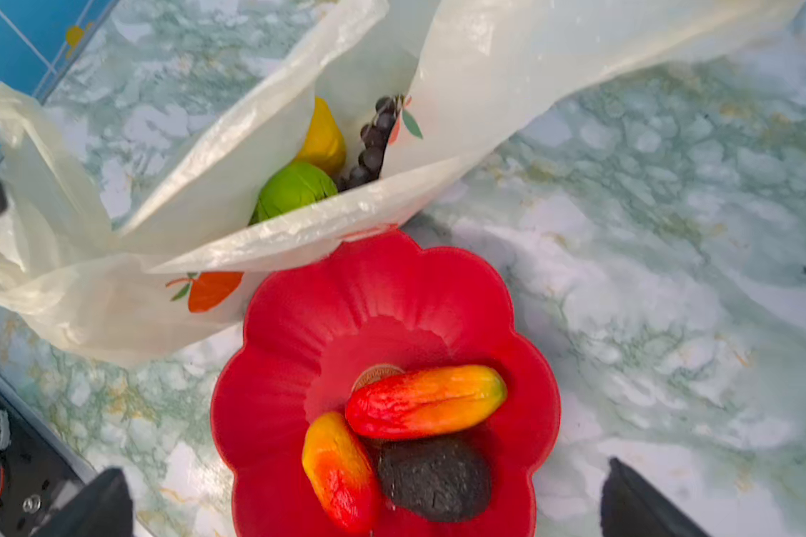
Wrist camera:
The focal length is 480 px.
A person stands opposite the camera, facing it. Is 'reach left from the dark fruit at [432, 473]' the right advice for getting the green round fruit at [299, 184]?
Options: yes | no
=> no
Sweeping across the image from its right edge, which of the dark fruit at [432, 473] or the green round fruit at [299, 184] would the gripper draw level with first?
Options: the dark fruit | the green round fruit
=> the dark fruit
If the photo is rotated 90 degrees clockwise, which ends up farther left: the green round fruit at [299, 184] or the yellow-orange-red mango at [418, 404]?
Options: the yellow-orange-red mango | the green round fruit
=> the yellow-orange-red mango
